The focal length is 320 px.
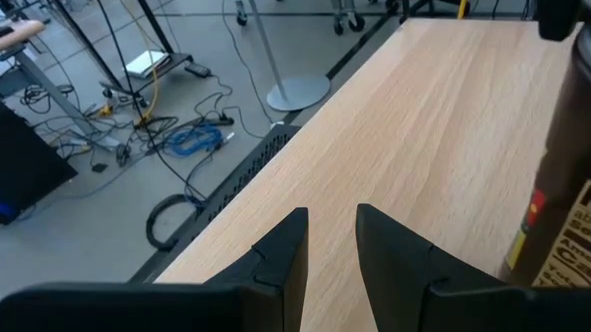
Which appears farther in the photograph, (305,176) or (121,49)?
(121,49)

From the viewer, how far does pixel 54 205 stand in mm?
1840

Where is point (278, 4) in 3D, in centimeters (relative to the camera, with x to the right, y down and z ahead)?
(-17.1, -165.0, 329.4)

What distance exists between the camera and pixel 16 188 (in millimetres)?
1817

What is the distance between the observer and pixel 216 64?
262.4 cm

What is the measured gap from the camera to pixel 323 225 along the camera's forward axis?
165 mm

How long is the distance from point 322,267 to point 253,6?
5.740 ft

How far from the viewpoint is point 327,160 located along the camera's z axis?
0.652 ft

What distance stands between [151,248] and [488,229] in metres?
1.494

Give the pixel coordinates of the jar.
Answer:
(574, 181)

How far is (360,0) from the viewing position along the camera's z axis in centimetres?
278.9

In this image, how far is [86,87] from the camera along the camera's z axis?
9.180 ft

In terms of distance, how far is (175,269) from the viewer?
6.75 inches

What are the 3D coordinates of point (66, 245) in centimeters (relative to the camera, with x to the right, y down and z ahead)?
(-109.7, 38.1, 157.9)

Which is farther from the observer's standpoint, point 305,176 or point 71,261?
point 71,261

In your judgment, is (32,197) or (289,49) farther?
(289,49)

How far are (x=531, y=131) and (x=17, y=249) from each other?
2.176 metres

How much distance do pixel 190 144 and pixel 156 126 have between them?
415 mm
